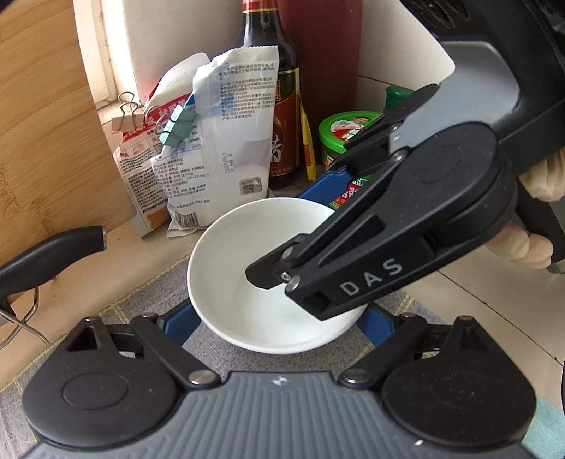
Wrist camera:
pixel (317, 398) → pixel (216, 230) length (cm): 13.4
dist pixel (176, 122) to pixel (434, 157) (cm): 17.7
less depth (pixel (300, 90) vs pixel (317, 398)): pixel (317, 398)
viewer distance to pixel (89, 327) (cm): 7.6
